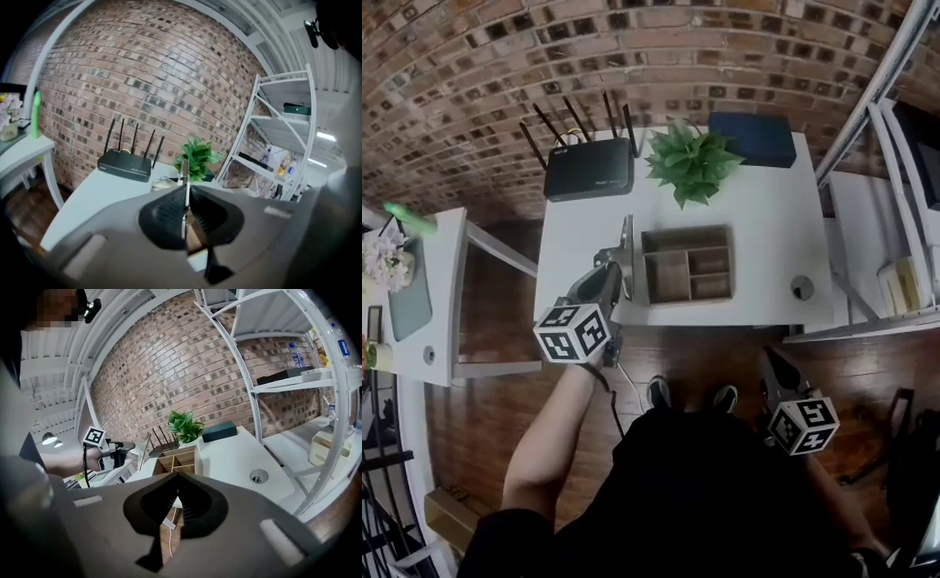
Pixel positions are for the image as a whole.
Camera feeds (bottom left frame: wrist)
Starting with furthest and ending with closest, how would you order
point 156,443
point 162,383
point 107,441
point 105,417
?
point 105,417 → point 156,443 → point 162,383 → point 107,441

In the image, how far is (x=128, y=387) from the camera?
2.749ft

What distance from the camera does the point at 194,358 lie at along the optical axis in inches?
21.79

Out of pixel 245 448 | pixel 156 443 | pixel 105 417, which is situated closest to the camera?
pixel 245 448

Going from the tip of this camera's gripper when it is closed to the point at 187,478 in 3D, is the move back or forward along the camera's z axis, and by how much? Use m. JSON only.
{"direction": "back", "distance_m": 0.018}

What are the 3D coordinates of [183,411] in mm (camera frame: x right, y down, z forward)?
(25, -173, 740)

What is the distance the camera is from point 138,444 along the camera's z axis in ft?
1.11

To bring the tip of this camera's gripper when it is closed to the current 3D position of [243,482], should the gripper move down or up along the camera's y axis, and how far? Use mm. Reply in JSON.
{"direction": "down", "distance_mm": 113}

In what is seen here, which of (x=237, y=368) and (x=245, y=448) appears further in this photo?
(x=237, y=368)

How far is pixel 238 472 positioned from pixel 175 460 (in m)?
0.25

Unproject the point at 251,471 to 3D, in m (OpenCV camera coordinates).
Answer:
(0.248, 0.143, 0.232)

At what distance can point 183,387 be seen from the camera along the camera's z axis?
66.9 cm

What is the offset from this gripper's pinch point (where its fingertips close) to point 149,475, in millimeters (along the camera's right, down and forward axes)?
(-179, 216, 357)

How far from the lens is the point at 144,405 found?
855mm

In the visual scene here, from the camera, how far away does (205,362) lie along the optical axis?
21.37 inches

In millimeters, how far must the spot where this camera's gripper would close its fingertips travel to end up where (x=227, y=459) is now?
341

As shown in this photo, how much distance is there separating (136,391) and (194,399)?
0.65 metres

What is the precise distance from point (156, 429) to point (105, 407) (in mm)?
1099

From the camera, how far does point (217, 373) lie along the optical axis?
545mm

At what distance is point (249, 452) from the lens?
0.32 m

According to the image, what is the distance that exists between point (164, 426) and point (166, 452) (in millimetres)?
461

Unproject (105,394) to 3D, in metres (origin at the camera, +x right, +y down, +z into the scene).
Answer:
(-1.179, -0.585, 1.024)

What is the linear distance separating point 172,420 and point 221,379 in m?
0.49

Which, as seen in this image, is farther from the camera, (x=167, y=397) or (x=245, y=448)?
(x=167, y=397)

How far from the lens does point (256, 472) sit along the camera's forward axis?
218mm

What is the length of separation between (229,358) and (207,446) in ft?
2.21

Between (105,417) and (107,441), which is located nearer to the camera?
(107,441)
